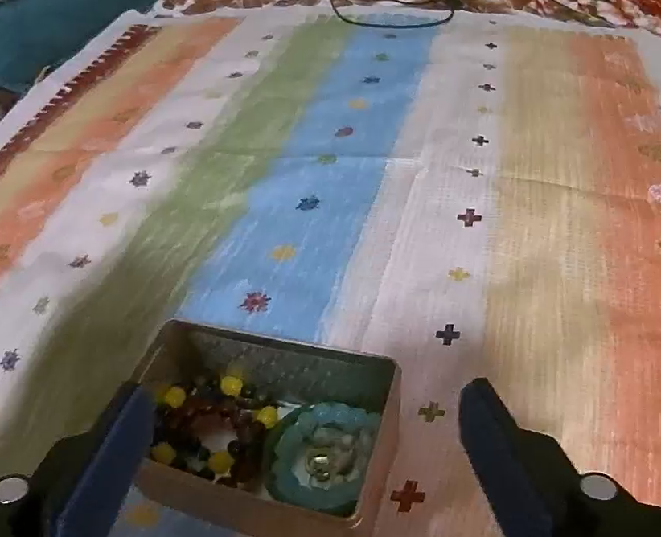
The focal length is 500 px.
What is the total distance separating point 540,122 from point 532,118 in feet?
0.035

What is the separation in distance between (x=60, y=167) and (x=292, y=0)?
51.9 cm

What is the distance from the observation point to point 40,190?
20.19 inches

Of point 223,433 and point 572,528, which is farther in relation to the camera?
point 223,433

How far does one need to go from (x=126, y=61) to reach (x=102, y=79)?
0.197ft

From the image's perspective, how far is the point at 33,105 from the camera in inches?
26.90

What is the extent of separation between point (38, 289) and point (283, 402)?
263 mm

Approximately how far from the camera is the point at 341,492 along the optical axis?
0.839ft

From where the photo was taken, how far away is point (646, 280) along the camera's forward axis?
12.87 inches

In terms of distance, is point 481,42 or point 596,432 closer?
point 596,432

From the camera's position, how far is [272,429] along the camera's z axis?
0.934ft

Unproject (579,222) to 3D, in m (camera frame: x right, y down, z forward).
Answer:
(0.206, -0.038, 0.373)

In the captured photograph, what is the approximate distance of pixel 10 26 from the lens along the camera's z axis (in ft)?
2.342

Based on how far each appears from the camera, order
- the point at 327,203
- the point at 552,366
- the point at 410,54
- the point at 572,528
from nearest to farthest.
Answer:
the point at 572,528
the point at 552,366
the point at 327,203
the point at 410,54

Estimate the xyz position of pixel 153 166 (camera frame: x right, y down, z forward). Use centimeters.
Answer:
(-19.1, -11.1, 50.4)

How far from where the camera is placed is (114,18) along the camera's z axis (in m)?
0.837

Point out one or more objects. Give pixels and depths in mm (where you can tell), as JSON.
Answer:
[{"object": "small open metal box", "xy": [251, 518], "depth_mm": 214}, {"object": "coiled teal bead bracelet", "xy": [325, 451]}, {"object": "teal pillow", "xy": [34, 15], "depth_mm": 736}]

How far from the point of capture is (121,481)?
0.086 m
